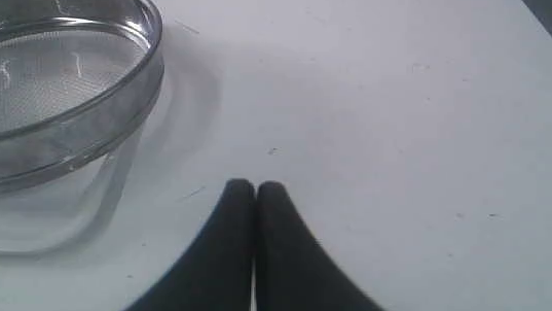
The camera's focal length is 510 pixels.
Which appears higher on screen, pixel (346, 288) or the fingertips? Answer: the fingertips
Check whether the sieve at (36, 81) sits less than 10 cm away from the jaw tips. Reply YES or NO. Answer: NO
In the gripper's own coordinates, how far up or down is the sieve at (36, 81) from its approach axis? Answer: 7.1 cm down
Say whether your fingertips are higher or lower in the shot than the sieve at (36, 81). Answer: lower
